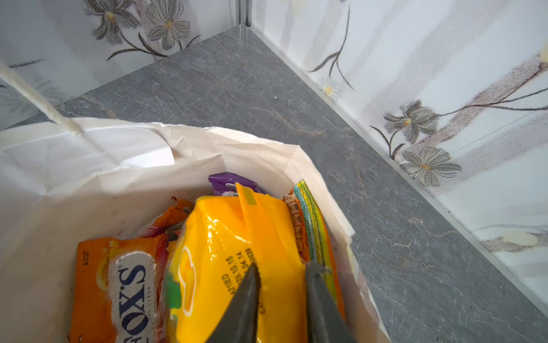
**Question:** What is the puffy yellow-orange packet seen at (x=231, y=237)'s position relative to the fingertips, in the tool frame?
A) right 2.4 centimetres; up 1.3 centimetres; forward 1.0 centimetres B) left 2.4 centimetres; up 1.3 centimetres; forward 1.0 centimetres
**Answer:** B)

